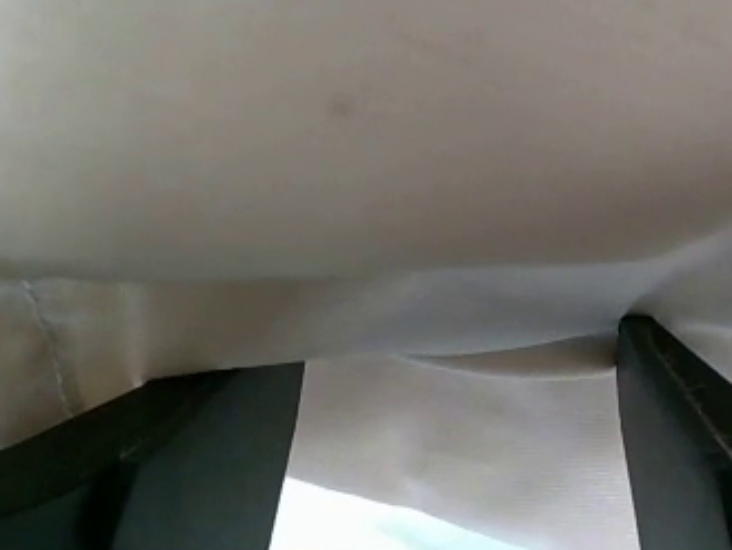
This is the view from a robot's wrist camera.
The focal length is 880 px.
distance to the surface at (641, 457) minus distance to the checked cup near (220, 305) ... No checked cup in this image
